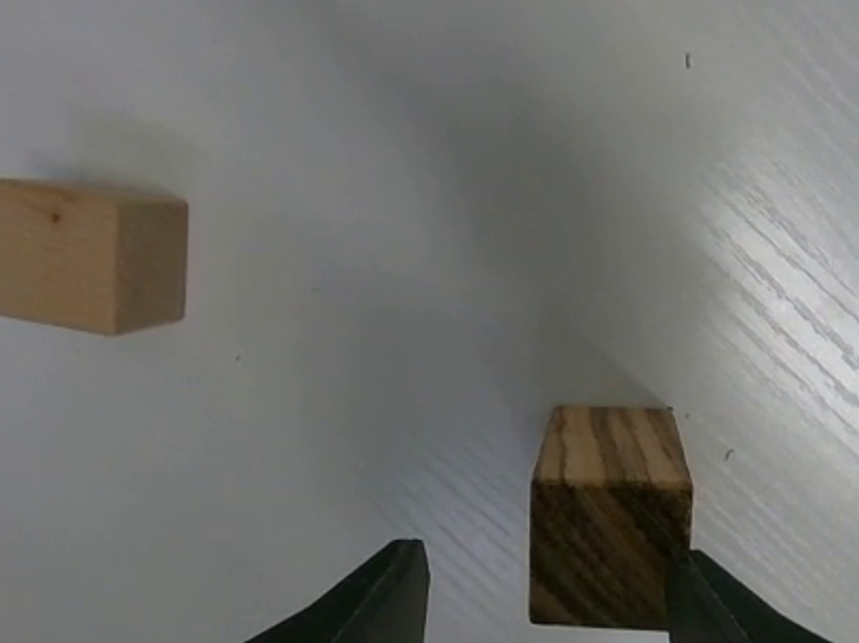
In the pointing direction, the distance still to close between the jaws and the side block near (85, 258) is 6.6cm.
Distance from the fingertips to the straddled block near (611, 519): 1.6cm.
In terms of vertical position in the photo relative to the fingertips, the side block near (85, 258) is further up.
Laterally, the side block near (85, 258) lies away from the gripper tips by 9.8cm to the left.
